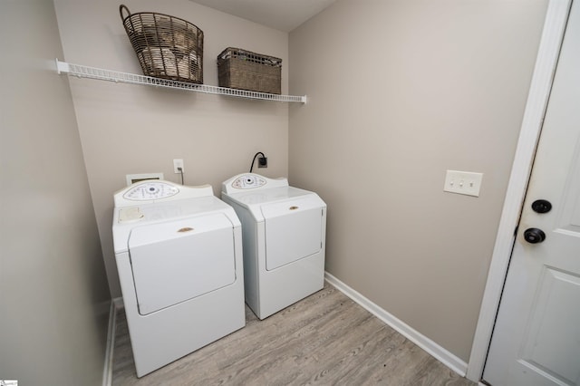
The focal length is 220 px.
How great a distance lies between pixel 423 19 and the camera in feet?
4.17

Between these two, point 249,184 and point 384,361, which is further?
point 249,184

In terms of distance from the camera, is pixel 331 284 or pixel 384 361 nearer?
pixel 384 361

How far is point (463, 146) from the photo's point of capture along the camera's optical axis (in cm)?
120

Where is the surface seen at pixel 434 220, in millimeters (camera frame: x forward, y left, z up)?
(1366, -884, -169)

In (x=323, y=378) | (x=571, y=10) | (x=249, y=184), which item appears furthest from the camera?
(x=249, y=184)

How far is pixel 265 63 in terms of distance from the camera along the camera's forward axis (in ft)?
6.22

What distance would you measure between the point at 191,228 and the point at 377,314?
1.55 m

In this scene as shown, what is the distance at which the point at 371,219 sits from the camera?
174 centimetres

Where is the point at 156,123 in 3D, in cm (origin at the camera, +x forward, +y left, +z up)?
(175, 104, 54)

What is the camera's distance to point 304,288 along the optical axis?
1.92 metres

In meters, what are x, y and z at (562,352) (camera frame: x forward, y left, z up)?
(1.03, -1.26, -0.73)

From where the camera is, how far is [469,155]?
1180mm

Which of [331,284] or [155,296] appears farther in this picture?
[331,284]

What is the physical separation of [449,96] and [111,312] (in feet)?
8.88

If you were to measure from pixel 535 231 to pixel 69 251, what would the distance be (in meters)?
2.12

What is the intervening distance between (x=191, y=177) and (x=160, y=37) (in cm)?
101

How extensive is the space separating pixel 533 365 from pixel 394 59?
6.01ft

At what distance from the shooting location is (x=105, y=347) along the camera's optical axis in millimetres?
1381

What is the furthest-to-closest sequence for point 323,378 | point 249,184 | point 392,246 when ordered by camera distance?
1. point 249,184
2. point 392,246
3. point 323,378

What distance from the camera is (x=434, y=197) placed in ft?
4.43

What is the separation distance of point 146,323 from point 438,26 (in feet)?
7.52

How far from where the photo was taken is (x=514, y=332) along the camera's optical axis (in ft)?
3.74
